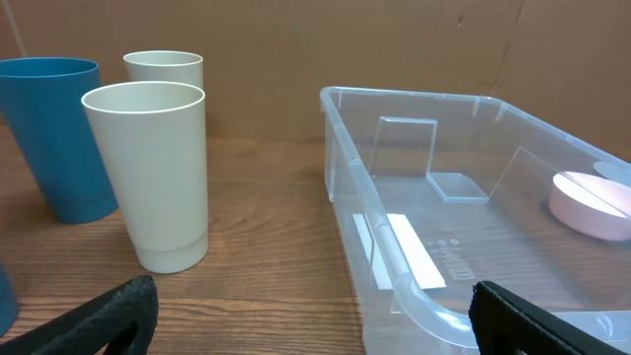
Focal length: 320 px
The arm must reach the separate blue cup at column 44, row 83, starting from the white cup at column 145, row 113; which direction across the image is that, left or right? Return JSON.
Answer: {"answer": "left"}
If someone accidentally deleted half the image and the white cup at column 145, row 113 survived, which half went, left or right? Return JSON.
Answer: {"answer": "right"}
